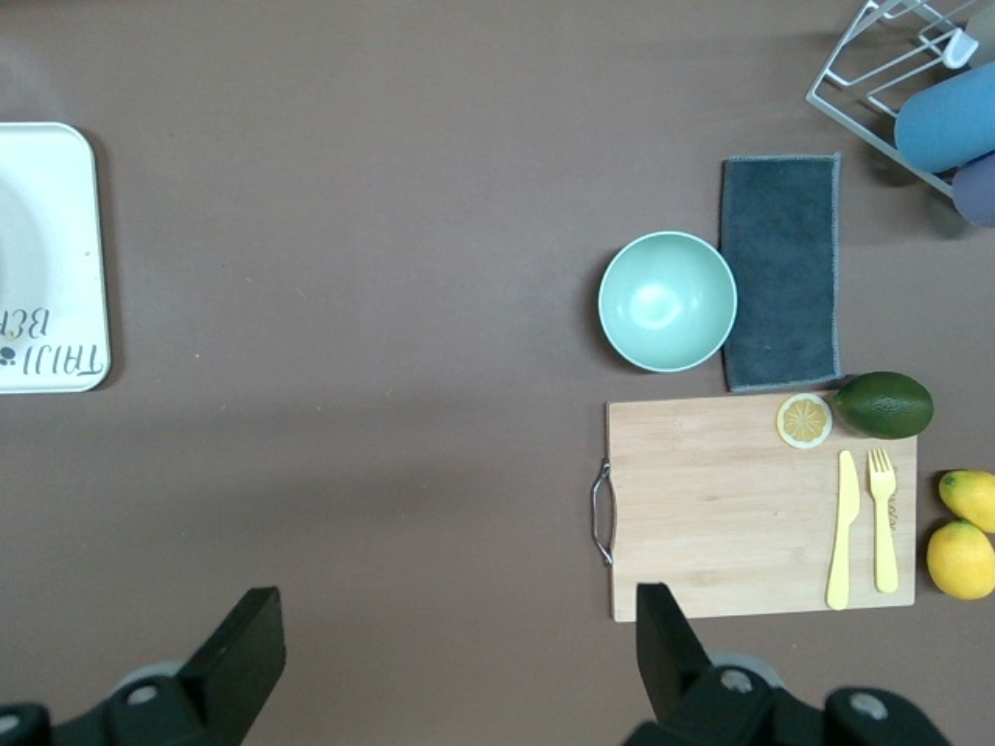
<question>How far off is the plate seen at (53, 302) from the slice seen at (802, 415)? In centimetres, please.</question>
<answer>77.6</answer>
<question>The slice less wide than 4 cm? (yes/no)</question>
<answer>No</answer>
